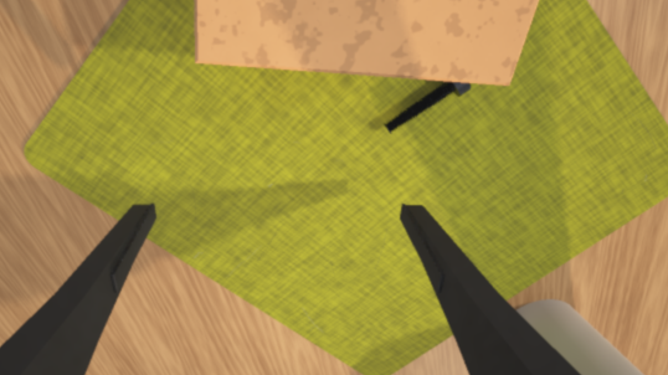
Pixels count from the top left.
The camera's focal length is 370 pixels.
[request] What two moves in the plane at right angles to the fingers would put the TCP in line with the bolt? Round it.
[reply] right by 0.06 m and up by 0.04 m
[request] Do we move right or left to line up with the cup?
[reply] right
[request] To center the surface at (54,237) on the gripper's axis, what sideways and vertical motion is required? Round it.
[reply] left by 0.12 m and down by 0.03 m
[request] Gripper frame: the cup's up/down offset from the tool axis? Round it.
[reply] down by 0.08 m
[request] How far do I shift left or right to line up with the surface at (297,201)? Round it.
[reply] right by 0.01 m
